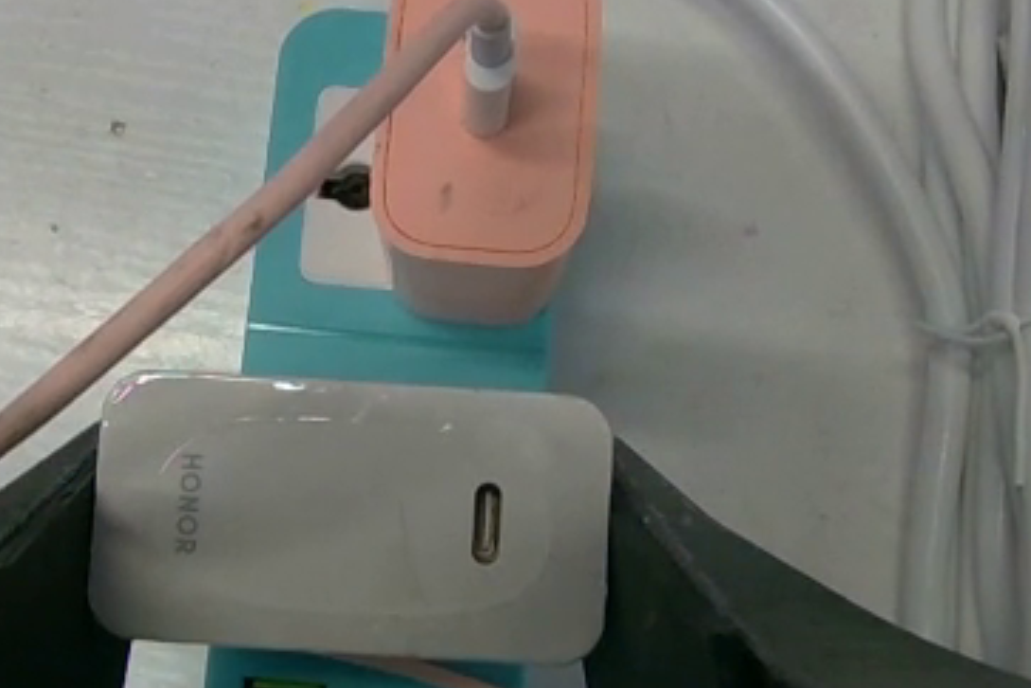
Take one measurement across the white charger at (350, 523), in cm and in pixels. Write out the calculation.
Actual size ≈ 2.8 cm
Endpoints: (343, 653), (359, 384)
Size in pixels = √((359 − 343)² + (653 − 384)²) = 269 px
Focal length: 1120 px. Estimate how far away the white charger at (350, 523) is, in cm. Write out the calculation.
Depth = focal length × actual size ÷ size in pixels = 1120 × 2.8 ÷ 269 = 11.7 cm
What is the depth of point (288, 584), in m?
0.116
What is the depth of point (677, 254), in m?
0.213
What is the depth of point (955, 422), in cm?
19.2
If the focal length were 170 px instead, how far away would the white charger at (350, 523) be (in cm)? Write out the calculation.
Depth = focal length × actual size ÷ size in pixels = 170 × 2.8 ÷ 269 = 1.8 cm
